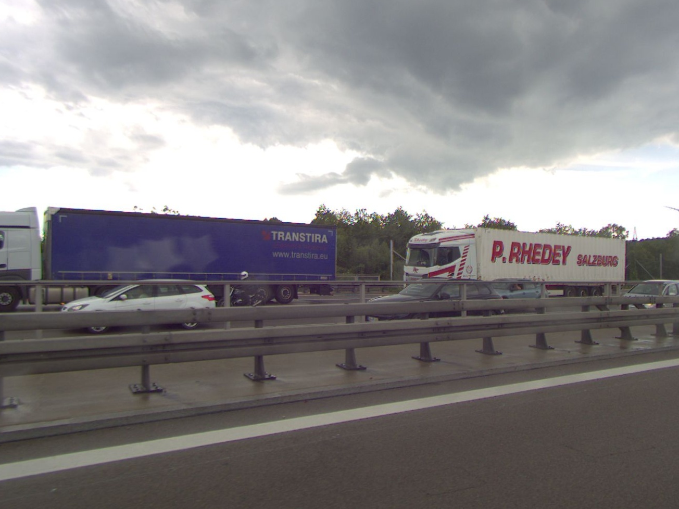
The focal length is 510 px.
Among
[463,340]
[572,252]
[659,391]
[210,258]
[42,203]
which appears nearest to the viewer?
[659,391]

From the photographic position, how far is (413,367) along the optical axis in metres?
6.78

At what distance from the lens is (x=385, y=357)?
7.18 m

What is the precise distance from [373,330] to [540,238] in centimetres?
2558

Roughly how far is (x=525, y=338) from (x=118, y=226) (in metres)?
17.8

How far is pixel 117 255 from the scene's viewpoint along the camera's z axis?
21401 mm

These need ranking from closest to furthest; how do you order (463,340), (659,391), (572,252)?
1. (659,391)
2. (463,340)
3. (572,252)

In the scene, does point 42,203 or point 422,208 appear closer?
point 42,203

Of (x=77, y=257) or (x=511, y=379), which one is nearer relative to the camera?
(x=511, y=379)

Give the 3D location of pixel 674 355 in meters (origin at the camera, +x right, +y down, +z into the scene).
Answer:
(5.44, 1.58, 8.49)

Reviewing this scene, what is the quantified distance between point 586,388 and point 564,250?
2690 cm

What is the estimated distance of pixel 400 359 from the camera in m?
7.08

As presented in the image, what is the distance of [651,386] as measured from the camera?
6.28 meters

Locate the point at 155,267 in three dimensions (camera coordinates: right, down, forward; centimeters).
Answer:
(-812, 53, 2237)

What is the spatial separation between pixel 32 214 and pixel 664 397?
69.2ft

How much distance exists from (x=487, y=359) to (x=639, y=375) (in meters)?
1.94

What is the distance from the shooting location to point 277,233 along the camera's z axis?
83.8 ft

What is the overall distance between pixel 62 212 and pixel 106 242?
6.47ft

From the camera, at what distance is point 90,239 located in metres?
20.8

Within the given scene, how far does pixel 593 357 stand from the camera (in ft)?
26.6

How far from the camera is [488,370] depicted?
7114 millimetres

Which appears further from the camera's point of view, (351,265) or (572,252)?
(351,265)

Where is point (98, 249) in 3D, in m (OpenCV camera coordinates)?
(-10.02, -0.22, 20.97)
